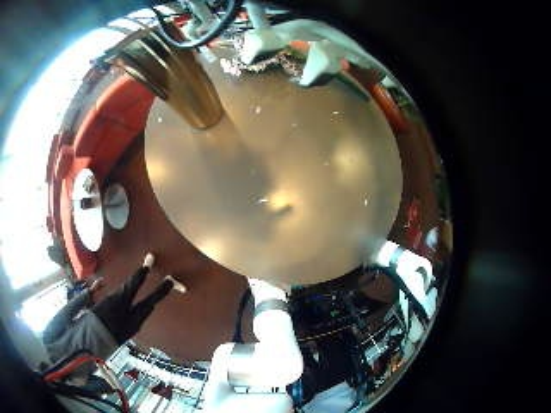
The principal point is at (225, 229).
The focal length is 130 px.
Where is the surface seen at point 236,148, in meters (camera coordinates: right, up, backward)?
(0.031, 0.189, -0.271)

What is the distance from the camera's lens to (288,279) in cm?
31.9

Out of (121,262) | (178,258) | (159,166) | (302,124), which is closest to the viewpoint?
(302,124)

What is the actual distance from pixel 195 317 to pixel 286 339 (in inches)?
67.76

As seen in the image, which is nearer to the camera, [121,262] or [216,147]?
[216,147]

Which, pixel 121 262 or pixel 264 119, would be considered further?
pixel 121 262

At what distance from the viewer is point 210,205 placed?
31.6 centimetres

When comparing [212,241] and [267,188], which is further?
[212,241]

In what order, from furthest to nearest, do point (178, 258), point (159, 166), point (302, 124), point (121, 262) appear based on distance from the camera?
point (121, 262), point (178, 258), point (159, 166), point (302, 124)

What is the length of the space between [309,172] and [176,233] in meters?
1.254

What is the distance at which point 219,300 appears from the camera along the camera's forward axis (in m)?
1.346

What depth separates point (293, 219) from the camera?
0.925ft

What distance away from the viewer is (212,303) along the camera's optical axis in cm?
137.8

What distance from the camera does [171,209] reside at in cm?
34.1

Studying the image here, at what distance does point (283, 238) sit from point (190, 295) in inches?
58.02

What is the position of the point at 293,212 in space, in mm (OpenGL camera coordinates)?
(164, 39, -278)

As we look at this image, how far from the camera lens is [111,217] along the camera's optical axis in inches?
54.26

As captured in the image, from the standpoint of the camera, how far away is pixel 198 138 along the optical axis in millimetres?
281

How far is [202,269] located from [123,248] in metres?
1.245

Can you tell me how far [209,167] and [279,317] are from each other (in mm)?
389

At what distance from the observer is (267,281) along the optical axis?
0.332 meters

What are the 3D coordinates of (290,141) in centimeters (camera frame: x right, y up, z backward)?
(15.4, 20.3, -24.1)

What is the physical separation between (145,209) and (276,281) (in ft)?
4.833
